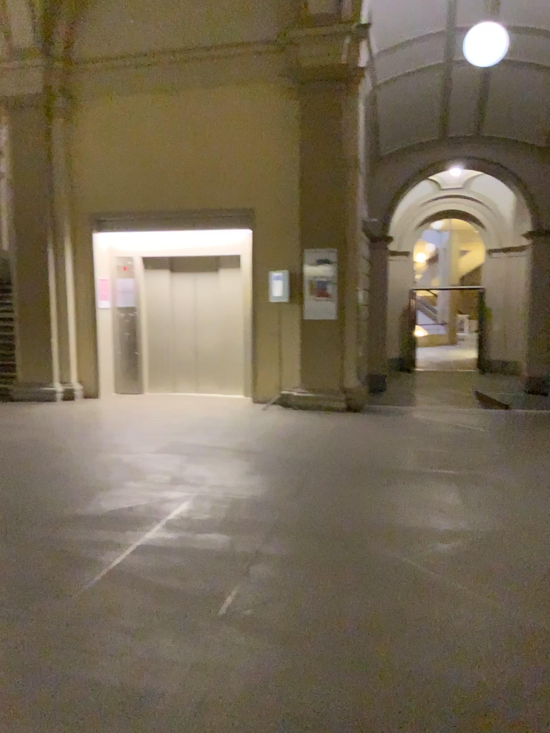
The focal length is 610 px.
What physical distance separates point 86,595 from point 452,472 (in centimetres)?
307

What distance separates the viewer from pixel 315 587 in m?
2.95

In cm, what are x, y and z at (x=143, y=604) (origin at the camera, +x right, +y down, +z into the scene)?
(-59, 112, 278)

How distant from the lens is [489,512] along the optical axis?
399cm

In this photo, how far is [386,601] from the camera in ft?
9.23

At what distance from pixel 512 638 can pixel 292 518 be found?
1645 mm

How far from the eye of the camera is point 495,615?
269 cm

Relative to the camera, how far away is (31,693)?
2174 mm

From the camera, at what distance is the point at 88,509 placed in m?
4.03

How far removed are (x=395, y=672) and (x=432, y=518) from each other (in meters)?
1.71

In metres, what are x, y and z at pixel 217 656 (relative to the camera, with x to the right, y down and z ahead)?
(-0.22, 1.16, 2.38)

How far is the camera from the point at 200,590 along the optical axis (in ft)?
9.58

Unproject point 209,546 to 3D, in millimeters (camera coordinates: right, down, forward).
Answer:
(-363, 1059, 3434)

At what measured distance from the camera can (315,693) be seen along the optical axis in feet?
7.11

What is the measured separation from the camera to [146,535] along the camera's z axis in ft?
11.8
